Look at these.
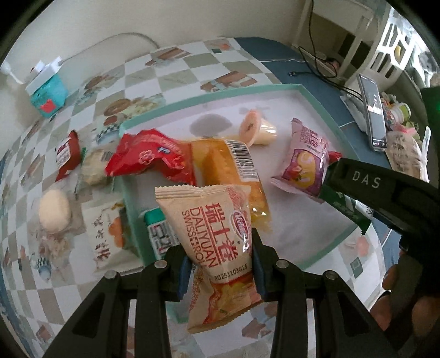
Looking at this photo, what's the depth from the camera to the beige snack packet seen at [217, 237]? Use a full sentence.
The depth of the beige snack packet seen at [217, 237] is 3.6 inches.
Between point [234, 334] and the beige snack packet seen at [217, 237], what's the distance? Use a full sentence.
As the crow flies, point [234, 334] to the beige snack packet seen at [217, 237] is 5.2 inches.
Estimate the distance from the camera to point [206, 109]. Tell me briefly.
Along the camera's viewing axis, point [206, 109] is 8.6 inches out.
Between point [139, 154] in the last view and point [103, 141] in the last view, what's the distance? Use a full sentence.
The segment joining point [139, 154] in the last view and point [103, 141] in the last view has a length of 5.3 inches.
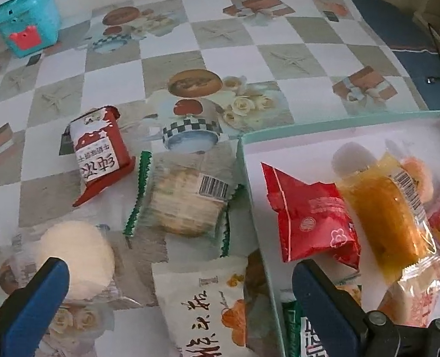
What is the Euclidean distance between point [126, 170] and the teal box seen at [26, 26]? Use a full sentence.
In the real scene, point [126, 170] and the teal box seen at [26, 26] are separated by 10.0 inches, point to point.
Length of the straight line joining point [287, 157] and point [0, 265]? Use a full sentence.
Point [0, 265] lies at a distance from point [287, 157] of about 10.7 inches.
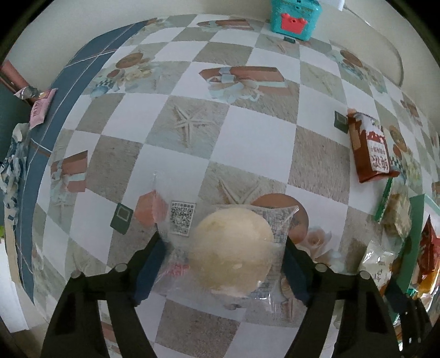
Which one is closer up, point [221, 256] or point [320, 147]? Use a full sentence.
Between point [221, 256] and point [320, 147], the one closer to the camera is point [221, 256].
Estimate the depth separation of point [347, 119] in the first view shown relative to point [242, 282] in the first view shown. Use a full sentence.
The extra depth of point [347, 119] in the first view shown over point [242, 282] in the first view shown is 6.5 inches.
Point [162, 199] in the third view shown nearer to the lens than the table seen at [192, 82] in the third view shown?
Yes
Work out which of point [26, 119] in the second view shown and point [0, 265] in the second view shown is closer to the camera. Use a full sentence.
Of point [0, 265] in the second view shown and point [26, 119] in the second view shown, the one nearer the lens is point [0, 265] in the second view shown.
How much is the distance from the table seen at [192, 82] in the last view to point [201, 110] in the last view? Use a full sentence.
Taking depth into account, the table seen at [192, 82] in the last view and point [201, 110] in the last view are 1.8 inches apart.
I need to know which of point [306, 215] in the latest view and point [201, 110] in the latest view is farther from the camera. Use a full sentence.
Seen from the camera, of point [306, 215] in the latest view and point [201, 110] in the latest view the further one is point [201, 110] in the latest view.
